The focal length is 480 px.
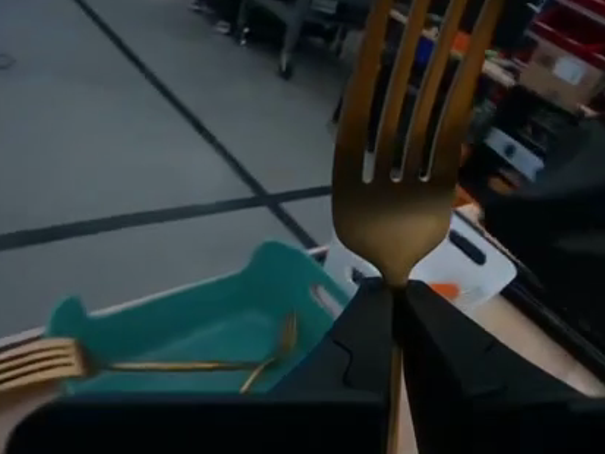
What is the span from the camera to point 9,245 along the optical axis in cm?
150.0

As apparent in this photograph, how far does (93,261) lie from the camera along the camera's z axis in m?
1.556

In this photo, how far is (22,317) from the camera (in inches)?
52.26

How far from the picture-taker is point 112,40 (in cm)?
297.5

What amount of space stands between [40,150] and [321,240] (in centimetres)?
113.6

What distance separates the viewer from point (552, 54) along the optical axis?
2.233 m

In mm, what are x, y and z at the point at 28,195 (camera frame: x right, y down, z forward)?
(-909, -105, 1696)

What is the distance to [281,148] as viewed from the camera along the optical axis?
2.619 metres

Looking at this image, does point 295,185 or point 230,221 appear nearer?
point 230,221

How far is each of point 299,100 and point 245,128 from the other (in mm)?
739

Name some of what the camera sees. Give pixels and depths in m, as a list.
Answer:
- gold fork (394,217): 0.104 m

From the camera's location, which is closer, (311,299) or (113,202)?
(311,299)

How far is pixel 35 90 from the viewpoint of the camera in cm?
223.6

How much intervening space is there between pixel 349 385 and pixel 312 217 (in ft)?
6.966

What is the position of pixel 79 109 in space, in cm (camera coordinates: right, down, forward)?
(-98.7, -52.8, 223.9)

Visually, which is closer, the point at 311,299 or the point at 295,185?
the point at 311,299

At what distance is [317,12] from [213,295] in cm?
360.8

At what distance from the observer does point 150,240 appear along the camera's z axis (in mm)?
1711
